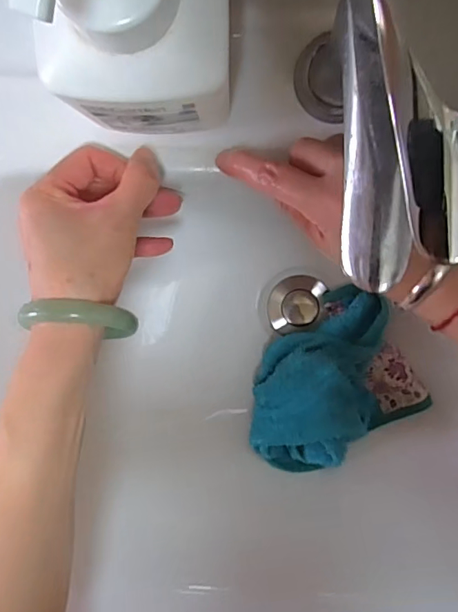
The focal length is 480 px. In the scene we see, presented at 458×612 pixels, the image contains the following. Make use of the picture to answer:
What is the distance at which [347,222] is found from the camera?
0.655ft

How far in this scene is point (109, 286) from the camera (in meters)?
0.269

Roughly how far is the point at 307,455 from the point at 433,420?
0.114m

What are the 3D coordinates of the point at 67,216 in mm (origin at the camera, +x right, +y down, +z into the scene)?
(-89, -49, 265)

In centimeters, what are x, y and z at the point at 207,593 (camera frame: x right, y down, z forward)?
(-1.7, 22.1, 37.0)

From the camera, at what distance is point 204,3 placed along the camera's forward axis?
19.5 centimetres

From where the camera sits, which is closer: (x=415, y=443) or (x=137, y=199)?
(x=137, y=199)

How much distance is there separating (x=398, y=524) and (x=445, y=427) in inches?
3.49

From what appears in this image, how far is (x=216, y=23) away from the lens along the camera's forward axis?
200 mm

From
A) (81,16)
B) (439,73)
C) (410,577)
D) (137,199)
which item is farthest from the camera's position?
(410,577)

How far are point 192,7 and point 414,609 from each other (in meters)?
0.417

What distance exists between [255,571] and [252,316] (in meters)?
0.208

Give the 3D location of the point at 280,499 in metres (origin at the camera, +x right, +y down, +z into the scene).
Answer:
(0.043, 0.161, 0.402)

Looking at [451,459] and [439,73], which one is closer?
[439,73]

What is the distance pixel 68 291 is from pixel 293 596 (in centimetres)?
28.7

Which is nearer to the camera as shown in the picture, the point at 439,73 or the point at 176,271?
the point at 439,73

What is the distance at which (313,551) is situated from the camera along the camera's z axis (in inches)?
15.08

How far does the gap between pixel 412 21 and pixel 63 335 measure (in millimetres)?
210

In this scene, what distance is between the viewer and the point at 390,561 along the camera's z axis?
1.242 ft

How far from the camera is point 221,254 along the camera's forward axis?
42.9cm

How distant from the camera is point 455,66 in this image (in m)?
0.146

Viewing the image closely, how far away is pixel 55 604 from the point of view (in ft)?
0.830

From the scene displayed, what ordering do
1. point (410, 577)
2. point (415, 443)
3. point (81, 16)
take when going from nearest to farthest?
point (81, 16) → point (410, 577) → point (415, 443)
